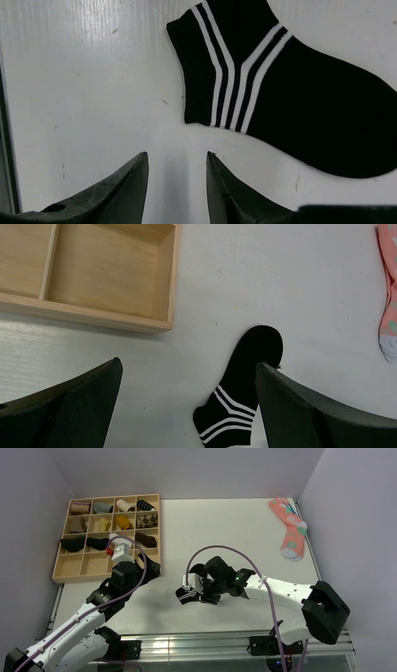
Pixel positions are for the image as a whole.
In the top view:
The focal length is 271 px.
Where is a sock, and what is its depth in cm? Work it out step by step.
Location: (290, 100)
Edge pixels: (175, 20), (382, 173)
Size in pixels = √((382 - 175)² + (173 - 20)²) = 257 px
Physical size ≈ 19.3 cm
Depth = focal length · physical size / size in pixels = 271 · 19.3 / 257 = 20.4 cm
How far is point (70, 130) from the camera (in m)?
0.195
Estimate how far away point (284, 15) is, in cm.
19.1
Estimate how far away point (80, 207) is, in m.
0.077
